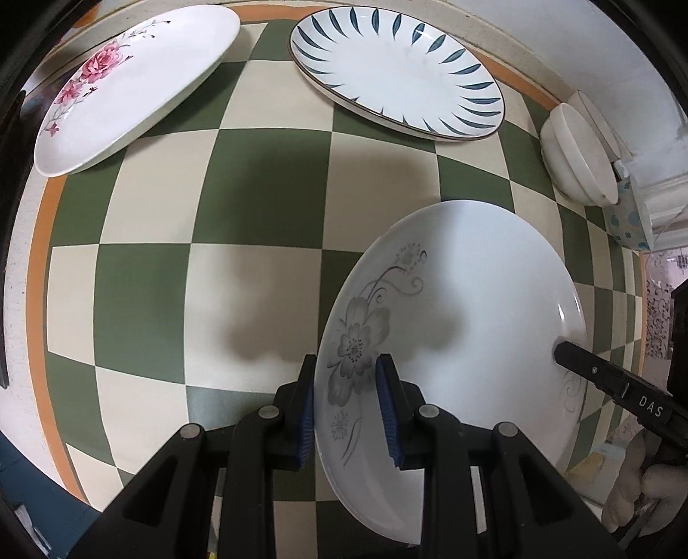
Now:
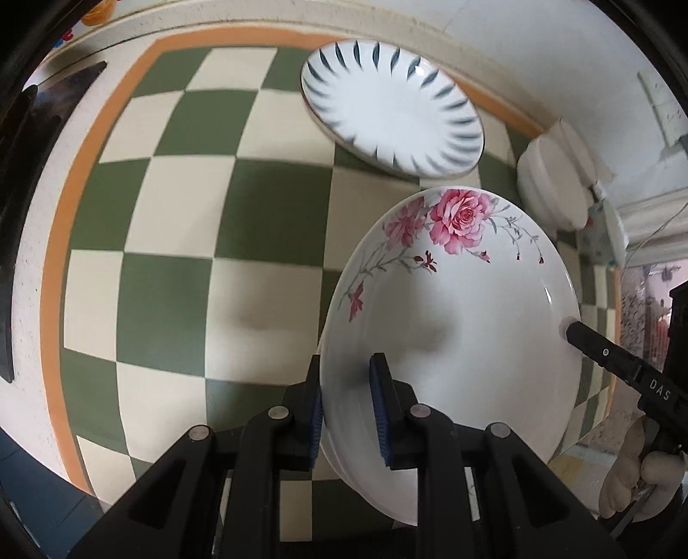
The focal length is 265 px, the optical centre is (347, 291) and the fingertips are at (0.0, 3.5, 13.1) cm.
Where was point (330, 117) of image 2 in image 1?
[327, 79]
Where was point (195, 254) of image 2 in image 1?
[176, 240]
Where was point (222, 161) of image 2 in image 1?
[205, 133]
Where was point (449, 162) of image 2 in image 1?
[466, 125]
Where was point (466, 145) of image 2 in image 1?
[484, 109]
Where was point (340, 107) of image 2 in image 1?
[338, 70]
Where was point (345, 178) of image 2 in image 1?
[347, 141]
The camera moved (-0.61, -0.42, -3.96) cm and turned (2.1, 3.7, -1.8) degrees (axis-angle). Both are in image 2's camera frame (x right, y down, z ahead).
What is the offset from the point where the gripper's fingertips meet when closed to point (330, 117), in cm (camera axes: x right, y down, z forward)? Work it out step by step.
Same point in image 1: (327, 79)
Lens distortion: too large to triangulate
Depth by eye ≈ 21.5 cm
Right of the camera ≈ -1.7 cm
Down from the camera ≈ -16.9 cm
From the fingertips = (right, down, depth) - fingertips = (-1.7, -16.9, 21.5) - (0.0, 3.5, 13.1) = (-1.7, -20.4, 8.4) cm
Between the fingers? no
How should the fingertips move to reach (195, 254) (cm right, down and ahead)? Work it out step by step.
Same point in image 1: (176, 240)
Lens distortion: too large to triangulate
Depth by eye ≈ 17.7 cm
Right of the camera ≈ -11.6 cm
Down from the camera ≈ -2.8 cm
From the fingertips = (right, down, depth) - fingertips = (-11.6, -2.8, 17.7) - (0.0, 3.5, 13.1) = (-11.6, -6.3, 4.6) cm
Between the fingers? no
